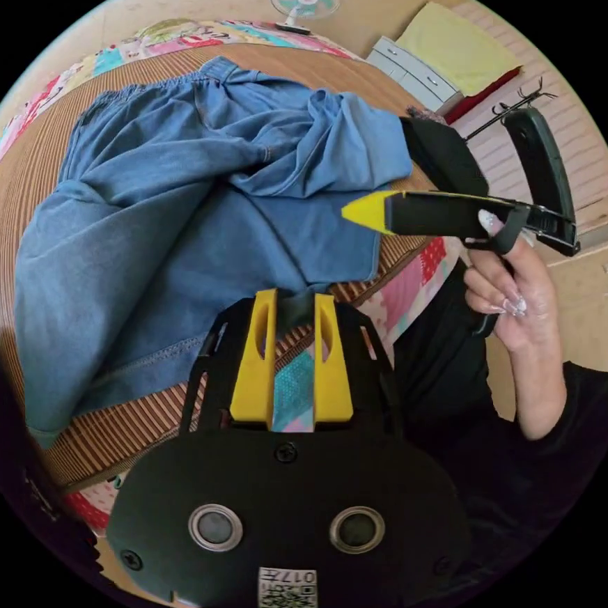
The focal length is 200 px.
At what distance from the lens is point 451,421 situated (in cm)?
27.4

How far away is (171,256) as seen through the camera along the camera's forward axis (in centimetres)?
14.0

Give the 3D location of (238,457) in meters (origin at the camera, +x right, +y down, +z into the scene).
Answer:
(-0.018, 0.044, 0.044)

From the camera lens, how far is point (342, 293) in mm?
217

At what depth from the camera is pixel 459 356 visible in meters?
0.33

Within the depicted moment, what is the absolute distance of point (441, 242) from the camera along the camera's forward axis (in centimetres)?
35.9

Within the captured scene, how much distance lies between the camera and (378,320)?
9.91 inches

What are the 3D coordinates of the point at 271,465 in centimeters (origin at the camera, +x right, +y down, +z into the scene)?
(-0.8, 4.5, 4.3)

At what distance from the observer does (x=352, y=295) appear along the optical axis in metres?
0.22

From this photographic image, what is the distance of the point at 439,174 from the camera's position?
14.16 inches

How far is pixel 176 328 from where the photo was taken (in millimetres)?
142

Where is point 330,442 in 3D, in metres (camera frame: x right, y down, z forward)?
(0.008, 0.041, 0.050)
